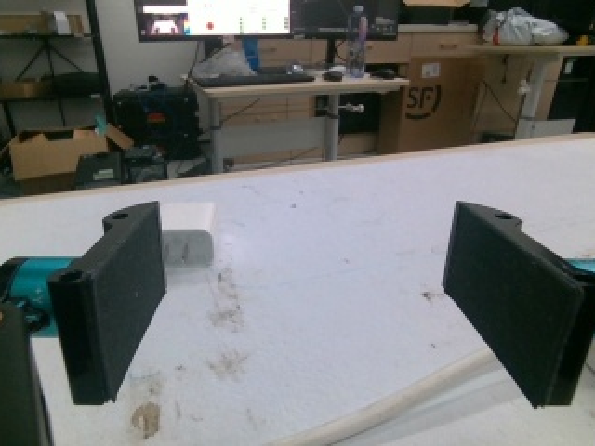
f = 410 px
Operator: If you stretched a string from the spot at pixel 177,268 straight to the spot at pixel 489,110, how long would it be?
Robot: approximately 295.3 cm
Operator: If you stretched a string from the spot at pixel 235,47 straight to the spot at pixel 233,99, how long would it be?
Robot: approximately 46.9 cm
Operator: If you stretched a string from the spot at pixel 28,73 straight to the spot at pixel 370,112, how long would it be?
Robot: approximately 241.5 cm
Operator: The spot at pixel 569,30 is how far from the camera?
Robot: approximately 214.6 cm
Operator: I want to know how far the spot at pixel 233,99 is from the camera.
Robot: approximately 137.3 cm
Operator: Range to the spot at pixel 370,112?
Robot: approximately 284.0 cm
